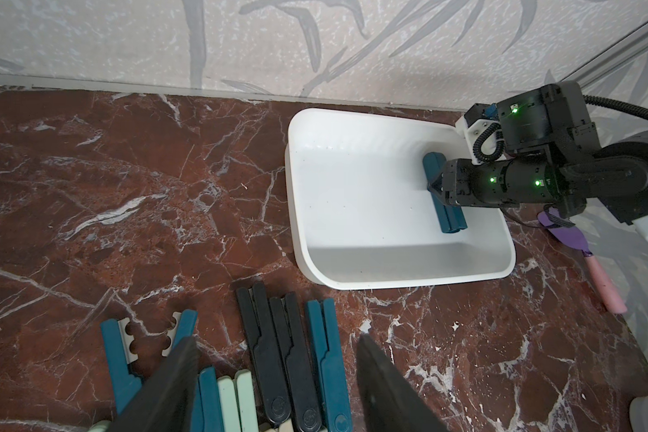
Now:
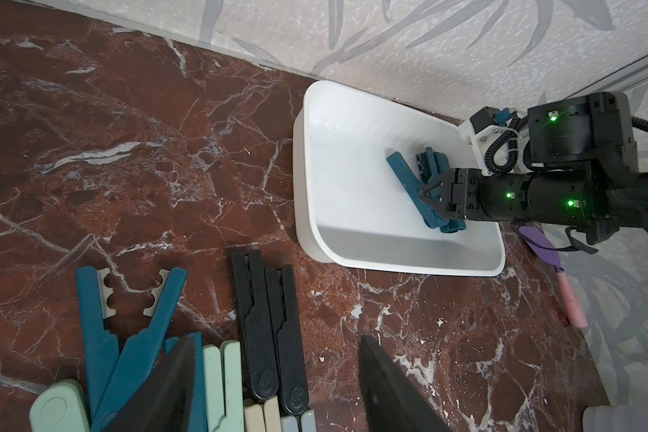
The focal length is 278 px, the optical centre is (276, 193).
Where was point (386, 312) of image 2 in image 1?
[396, 323]
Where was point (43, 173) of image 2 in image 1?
[66, 240]
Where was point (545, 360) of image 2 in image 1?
[580, 352]
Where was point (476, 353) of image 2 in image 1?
[499, 354]
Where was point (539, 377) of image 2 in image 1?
[573, 372]
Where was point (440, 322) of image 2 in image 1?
[455, 326]
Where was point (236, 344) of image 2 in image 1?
[247, 373]
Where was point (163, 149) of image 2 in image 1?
[166, 198]
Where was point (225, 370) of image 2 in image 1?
[240, 399]
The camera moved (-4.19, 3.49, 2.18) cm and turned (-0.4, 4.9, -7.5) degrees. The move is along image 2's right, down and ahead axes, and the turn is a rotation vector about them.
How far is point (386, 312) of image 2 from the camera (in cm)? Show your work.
In image 1: (396, 323)
Lens distortion: small, but non-square pixels can throw off triangulation
Depth by eye ≈ 39.8 cm
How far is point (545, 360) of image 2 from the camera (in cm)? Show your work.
In image 1: (580, 352)
Lens distortion: small, but non-square pixels can throw off triangulation
Depth by eye ≈ 49.7 cm
